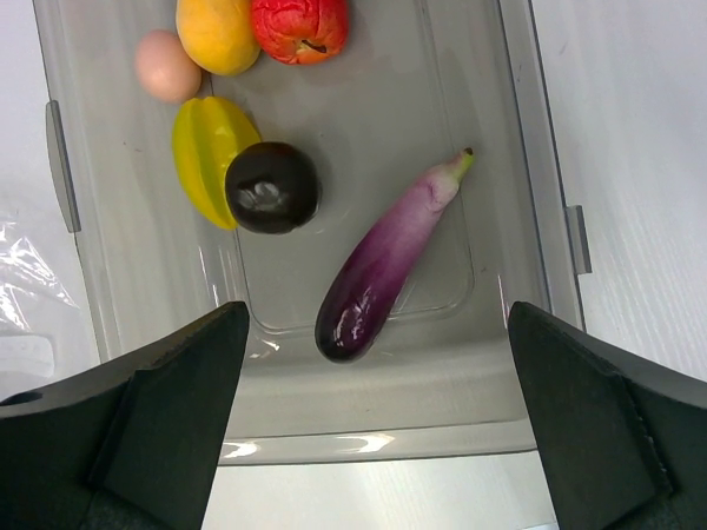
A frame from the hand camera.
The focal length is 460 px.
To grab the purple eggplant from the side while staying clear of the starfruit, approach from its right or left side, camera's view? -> right
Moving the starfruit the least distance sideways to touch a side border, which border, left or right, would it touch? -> left
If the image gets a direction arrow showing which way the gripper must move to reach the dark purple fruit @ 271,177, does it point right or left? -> left
